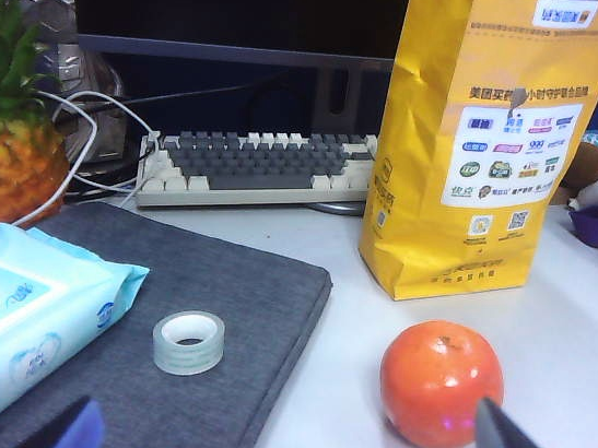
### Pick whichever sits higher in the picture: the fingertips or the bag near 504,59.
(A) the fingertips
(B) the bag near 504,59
B

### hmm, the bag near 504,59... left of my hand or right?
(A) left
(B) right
B

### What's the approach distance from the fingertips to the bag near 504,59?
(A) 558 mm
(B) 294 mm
B

